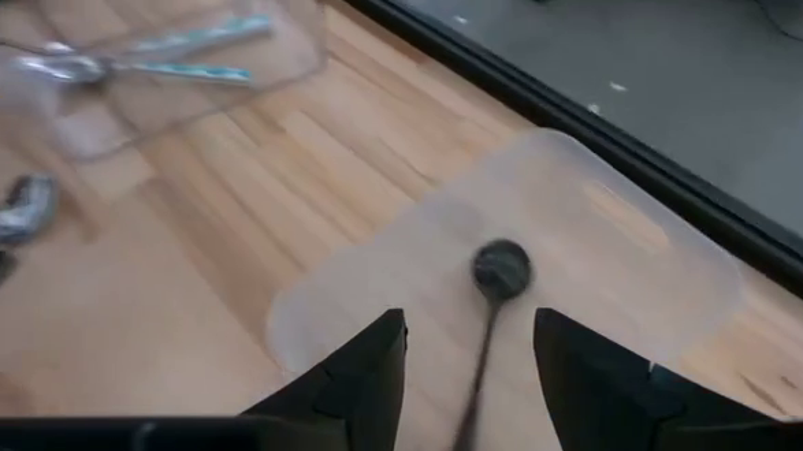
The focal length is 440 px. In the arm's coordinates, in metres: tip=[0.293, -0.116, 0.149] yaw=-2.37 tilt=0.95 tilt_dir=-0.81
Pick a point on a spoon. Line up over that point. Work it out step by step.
Spoon: at (499, 264)
Where the gripper would land: (448, 445)
Gap right in the picture ~ 0.035 m
Gap up in the picture ~ 0.107 m
Picture right, in the arm's axes = (cos(yaw), sin(yaw)) = (cos(-2.37), sin(-2.37)) = (-0.717, -0.697)
Picture up, in the arm's axes = (-sin(yaw), cos(yaw)) = (0.697, -0.717)
Move = gap right * picture right + gap up * picture up = 0.035 * (-0.717, -0.697) + 0.107 * (0.697, -0.717) = (0.049, -0.101) m
Goal = tip + move = (0.293, -0.116) + (0.049, -0.101) = (0.342, -0.217) m
Distance to move = sqrt(0.049**2 + (-0.101)**2) = 0.112 m
Lined up to begin with (within 0.02 m)? 0.112 >= 0.02, so no
